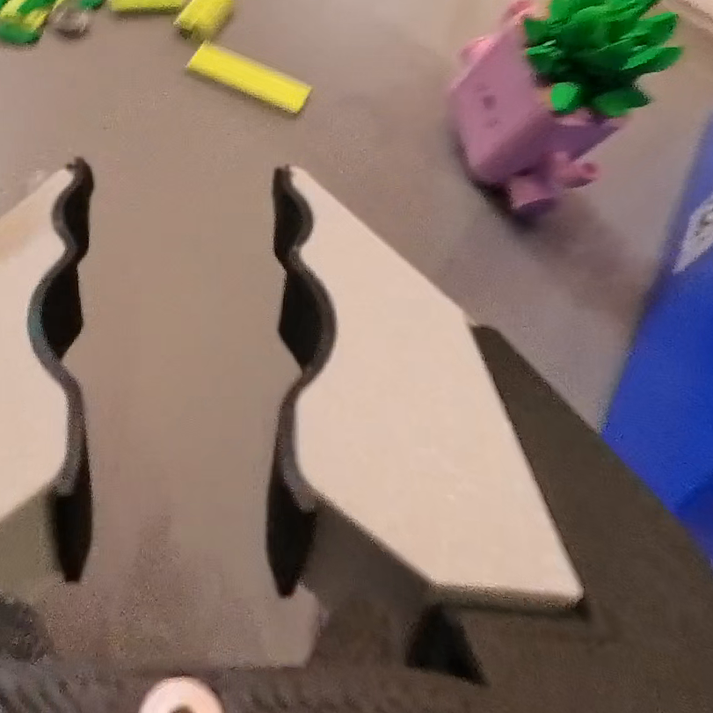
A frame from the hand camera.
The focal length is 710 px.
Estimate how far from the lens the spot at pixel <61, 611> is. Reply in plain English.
The estimated depth of the spot at pixel <61, 611> from the camera is 161 millimetres.
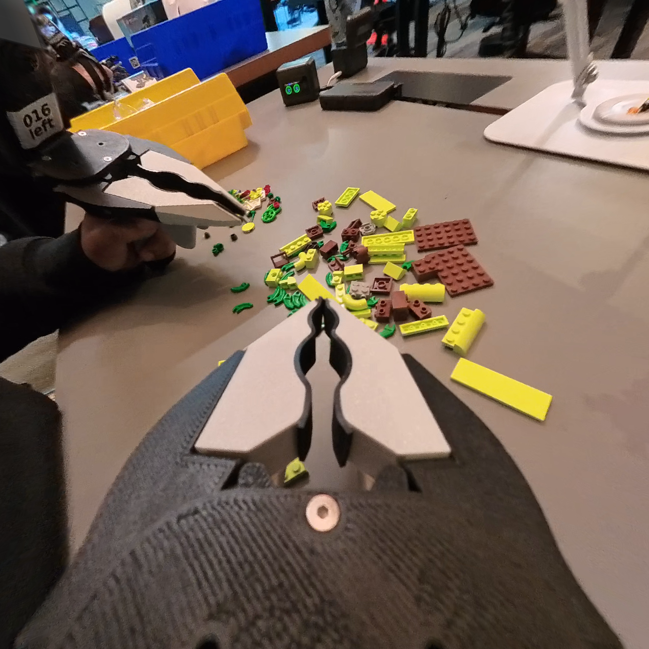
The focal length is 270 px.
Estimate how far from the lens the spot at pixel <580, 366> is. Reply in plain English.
The estimated depth of the spot at pixel <580, 366> from the camera is 156 millimetres.
